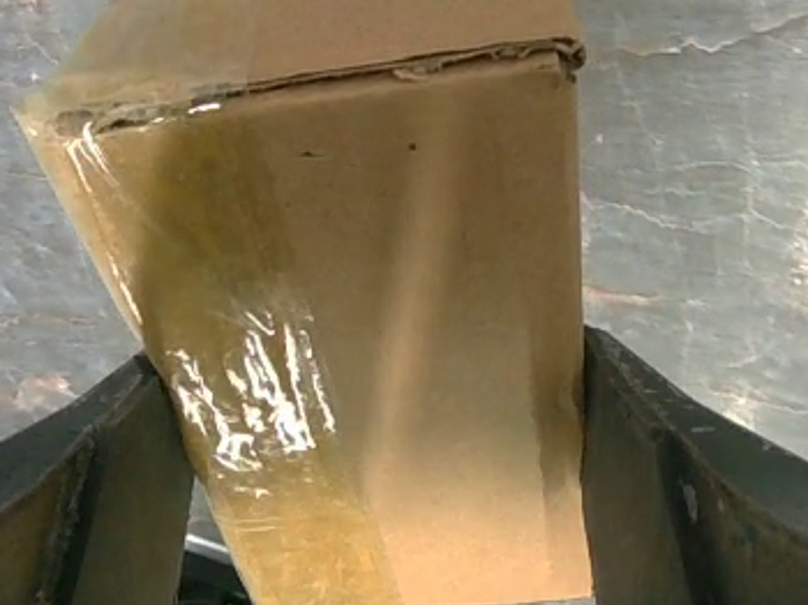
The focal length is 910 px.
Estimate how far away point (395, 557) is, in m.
0.150
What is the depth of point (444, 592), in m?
0.156
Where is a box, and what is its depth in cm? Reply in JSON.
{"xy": [303, 139], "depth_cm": 10.2}
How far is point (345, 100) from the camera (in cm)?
9.9
